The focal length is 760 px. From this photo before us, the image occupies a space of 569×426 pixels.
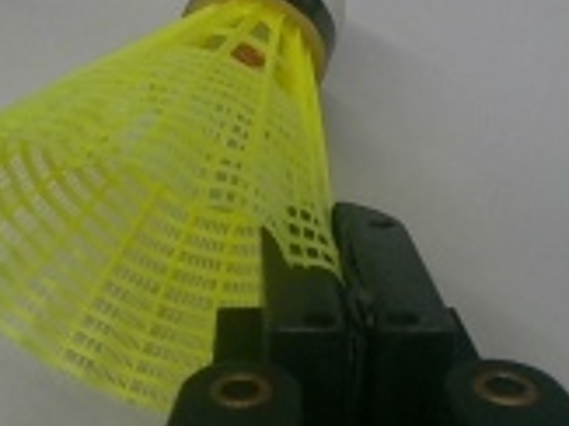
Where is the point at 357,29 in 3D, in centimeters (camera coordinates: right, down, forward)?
(1.6, -4.0, 16.6)

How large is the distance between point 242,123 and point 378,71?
7.7 centimetres

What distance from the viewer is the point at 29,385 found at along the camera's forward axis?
0.437 feet

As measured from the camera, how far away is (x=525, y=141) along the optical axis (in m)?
0.154

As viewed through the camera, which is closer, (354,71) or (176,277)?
(176,277)

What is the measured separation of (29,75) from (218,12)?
2.97 inches

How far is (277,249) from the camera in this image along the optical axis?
0.293ft

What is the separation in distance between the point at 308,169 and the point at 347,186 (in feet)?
0.181

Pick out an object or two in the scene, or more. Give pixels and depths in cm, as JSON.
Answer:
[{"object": "shuttlecock", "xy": [137, 207], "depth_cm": 9.4}]

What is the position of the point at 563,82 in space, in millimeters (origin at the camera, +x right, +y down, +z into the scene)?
(58, -27, 160)

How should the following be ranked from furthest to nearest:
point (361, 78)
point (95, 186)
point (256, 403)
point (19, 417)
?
point (361, 78), point (19, 417), point (95, 186), point (256, 403)

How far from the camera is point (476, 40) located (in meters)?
0.165

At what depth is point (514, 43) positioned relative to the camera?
164 millimetres

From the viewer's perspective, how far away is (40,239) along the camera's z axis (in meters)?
0.092

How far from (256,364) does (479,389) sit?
0.020 meters

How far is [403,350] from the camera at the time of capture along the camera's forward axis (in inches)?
2.90

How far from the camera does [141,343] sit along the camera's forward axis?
0.321 feet

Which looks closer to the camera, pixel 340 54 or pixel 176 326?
pixel 176 326
